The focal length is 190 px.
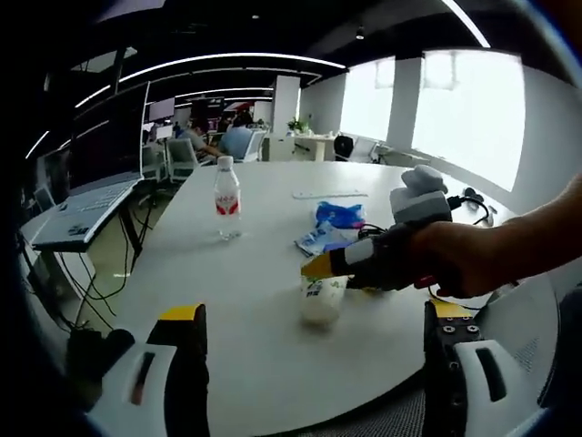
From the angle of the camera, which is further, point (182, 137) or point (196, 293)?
point (182, 137)

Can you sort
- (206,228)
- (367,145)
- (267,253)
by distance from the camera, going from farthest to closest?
(367,145) → (206,228) → (267,253)

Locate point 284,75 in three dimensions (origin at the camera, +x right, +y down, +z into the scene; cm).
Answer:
(-74.8, -448.7, 449.5)

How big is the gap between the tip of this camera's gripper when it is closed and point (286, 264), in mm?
233

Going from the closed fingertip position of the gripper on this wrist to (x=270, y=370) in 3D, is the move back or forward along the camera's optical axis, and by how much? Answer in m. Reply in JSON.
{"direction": "forward", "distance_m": 0.055}

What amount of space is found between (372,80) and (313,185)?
12.655 ft

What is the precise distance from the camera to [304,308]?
23.4cm

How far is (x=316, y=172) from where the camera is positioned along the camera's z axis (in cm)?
95.2

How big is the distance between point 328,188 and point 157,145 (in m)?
2.533

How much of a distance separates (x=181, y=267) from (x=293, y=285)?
0.222m

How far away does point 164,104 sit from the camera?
2.008 meters

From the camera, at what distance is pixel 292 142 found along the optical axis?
3.273m

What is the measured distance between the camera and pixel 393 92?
2.602 metres

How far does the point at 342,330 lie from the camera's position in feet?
0.784

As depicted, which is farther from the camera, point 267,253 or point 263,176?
point 263,176

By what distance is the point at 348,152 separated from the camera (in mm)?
2534

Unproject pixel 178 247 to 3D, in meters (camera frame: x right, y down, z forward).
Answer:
(-0.291, 0.051, 0.356)

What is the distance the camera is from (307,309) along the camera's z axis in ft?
0.761

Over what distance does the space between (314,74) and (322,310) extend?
20.158ft

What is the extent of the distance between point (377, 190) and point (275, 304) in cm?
67.9

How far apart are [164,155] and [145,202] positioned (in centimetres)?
84.3

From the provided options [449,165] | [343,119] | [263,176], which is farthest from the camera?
[343,119]

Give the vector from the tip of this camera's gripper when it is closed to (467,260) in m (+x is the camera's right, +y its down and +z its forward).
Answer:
(0.142, -0.018, 0.000)

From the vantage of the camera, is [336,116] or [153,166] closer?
[153,166]

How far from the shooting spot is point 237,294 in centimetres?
27.9

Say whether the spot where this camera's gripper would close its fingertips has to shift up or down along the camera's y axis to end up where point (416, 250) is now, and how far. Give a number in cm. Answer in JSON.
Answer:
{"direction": "up", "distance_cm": 2.5}

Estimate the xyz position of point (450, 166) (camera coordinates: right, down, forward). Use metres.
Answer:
(1.918, -0.784, 2.002)
